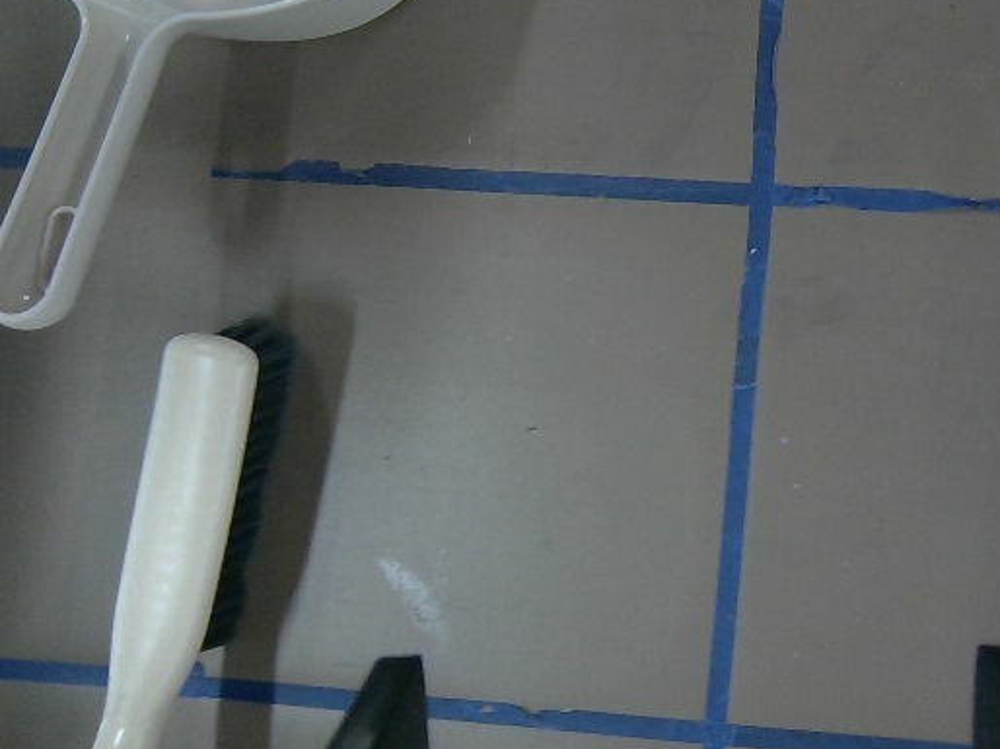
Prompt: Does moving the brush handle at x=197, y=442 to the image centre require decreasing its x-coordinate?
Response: No.

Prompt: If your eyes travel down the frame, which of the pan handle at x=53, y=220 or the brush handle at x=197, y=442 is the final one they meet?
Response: The brush handle.

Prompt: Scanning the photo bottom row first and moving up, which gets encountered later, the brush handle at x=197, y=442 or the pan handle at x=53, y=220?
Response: The pan handle.

